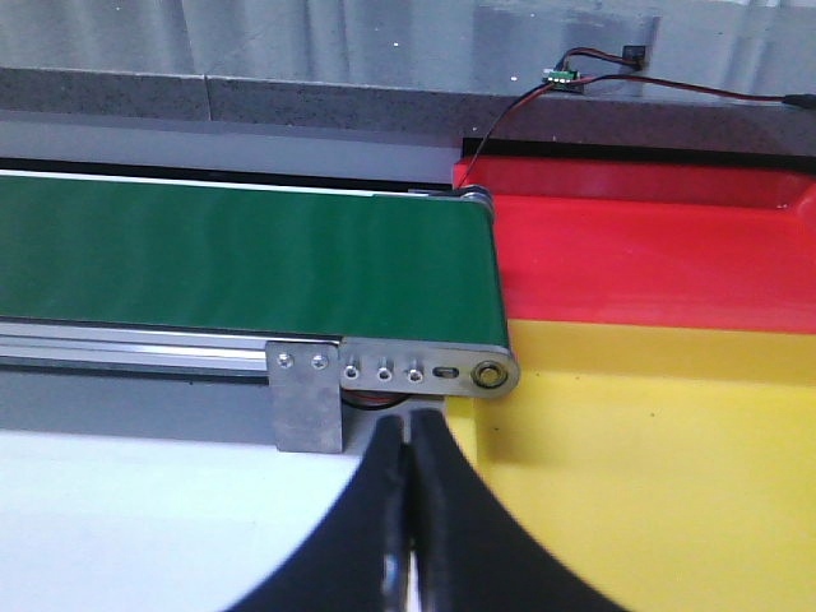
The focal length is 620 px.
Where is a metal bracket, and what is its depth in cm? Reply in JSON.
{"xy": [304, 369], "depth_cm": 29.1}
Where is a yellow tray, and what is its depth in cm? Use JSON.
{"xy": [650, 451], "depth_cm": 31.9}
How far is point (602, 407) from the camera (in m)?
0.344
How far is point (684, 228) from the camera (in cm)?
52.1
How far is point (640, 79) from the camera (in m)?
0.527
